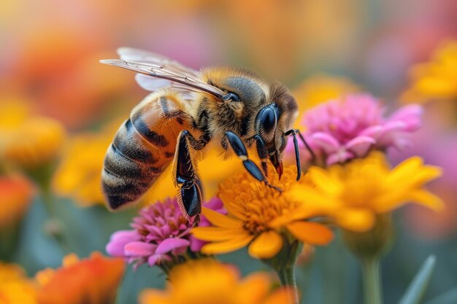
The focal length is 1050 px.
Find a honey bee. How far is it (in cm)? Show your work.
Position in the image: (195, 126)
Endpoints: (109, 148), (296, 103)
Size in pixels = sqrt((296 - 109)^2 + (148 - 103)^2) = 192 px
Physical size ≈ 1.3 cm
Depth = focal length * physical size / size in pixels = 1050 * 1.3 / 192 = 7.1 cm
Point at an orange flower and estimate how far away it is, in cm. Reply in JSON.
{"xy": [366, 189], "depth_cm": 6.0}
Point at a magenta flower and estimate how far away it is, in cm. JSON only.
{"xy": [356, 127], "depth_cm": 7.3}
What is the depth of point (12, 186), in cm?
8.9
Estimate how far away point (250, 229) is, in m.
0.07
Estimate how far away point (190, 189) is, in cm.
6.9
